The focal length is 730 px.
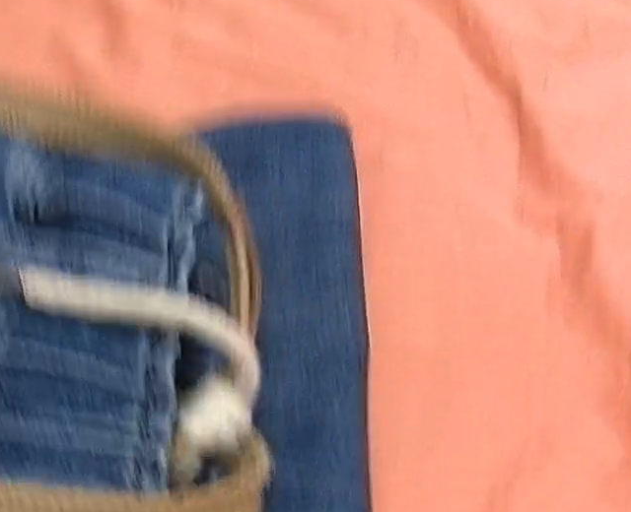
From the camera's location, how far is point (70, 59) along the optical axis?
397 millimetres

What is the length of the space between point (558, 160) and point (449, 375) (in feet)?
0.418

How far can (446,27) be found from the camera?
39.8cm

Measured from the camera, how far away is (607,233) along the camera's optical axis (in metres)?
0.298

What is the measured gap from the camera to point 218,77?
37.0 centimetres

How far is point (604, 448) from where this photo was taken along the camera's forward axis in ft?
0.807

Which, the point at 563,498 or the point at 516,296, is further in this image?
the point at 516,296

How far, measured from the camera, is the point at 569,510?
0.232 m

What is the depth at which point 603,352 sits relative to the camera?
263mm

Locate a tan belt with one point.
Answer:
(5,502)

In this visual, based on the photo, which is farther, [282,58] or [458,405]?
[282,58]

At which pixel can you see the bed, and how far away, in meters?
[595, 163], 0.325 meters

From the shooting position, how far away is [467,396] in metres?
0.254

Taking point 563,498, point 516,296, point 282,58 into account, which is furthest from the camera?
point 282,58

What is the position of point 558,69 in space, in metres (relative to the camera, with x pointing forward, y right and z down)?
(0.371, 0.132, -0.103)

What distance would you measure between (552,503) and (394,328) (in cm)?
8.5

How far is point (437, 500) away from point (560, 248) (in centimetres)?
12.0

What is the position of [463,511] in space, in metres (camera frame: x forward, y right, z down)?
(0.231, 0.052, 0.082)

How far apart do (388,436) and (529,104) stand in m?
0.192
